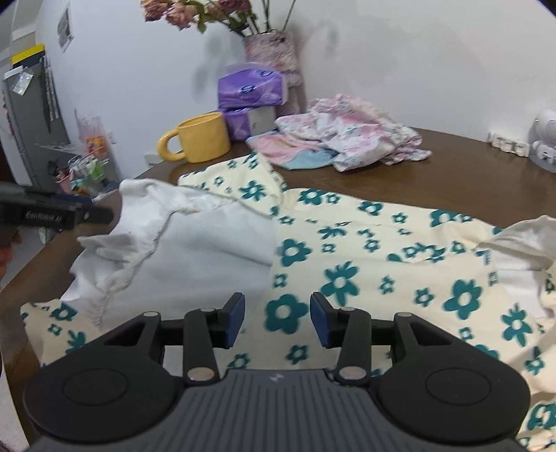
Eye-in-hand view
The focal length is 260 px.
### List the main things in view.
floral garment, folded pink cloth, yellow mug, purple boxes, vase of flowers, brown table, black grippers

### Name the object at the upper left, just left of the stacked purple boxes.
a yellow mug

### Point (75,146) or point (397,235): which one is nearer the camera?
point (397,235)

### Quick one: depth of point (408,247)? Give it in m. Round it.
0.21m

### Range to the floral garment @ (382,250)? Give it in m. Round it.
0.21m

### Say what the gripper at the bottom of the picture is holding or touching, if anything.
The gripper's black fingers are open and don't appear to be holding anything.

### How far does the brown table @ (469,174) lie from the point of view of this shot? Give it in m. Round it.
0.32m

